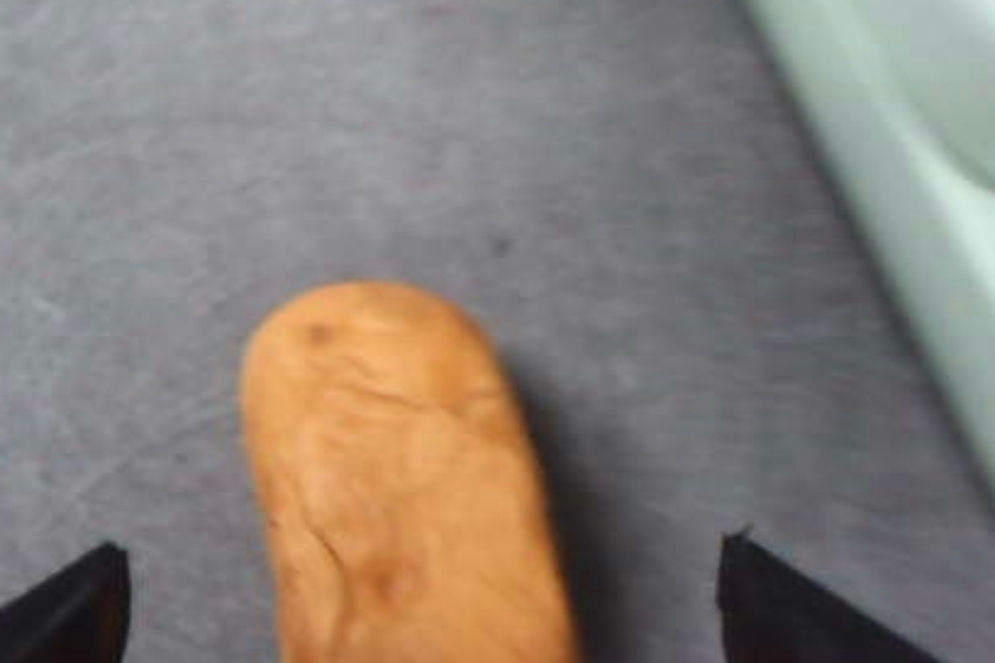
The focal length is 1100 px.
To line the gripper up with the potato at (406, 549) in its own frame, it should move 3 millimeters left and 24 millimeters down.
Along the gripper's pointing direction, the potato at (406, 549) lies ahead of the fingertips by 42 millimeters.
